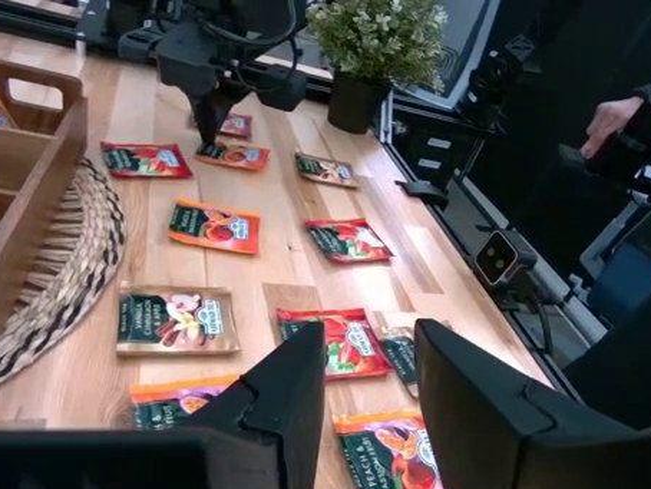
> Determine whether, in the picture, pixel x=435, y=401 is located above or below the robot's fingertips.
Pixel x=435, y=401 appears below the robot's fingertips in the picture.
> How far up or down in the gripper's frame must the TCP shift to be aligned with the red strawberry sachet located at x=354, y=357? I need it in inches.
The gripper's vertical error to the red strawberry sachet located at x=354, y=357, expressed in its own frame, is 4.9 in down.
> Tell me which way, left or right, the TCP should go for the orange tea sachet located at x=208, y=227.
It's left for the orange tea sachet located at x=208, y=227.
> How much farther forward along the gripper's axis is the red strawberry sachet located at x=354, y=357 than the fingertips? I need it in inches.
The red strawberry sachet located at x=354, y=357: 7.7 in.
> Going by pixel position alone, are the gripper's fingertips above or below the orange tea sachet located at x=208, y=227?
The gripper's fingertips appear below the orange tea sachet located at x=208, y=227 in the image.
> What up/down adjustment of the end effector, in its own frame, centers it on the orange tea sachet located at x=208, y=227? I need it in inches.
The up/down move of the end effector in its own frame that lines it up with the orange tea sachet located at x=208, y=227 is 2.1 in down.
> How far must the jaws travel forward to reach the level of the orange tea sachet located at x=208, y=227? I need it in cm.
About 29.0 cm, forward only.
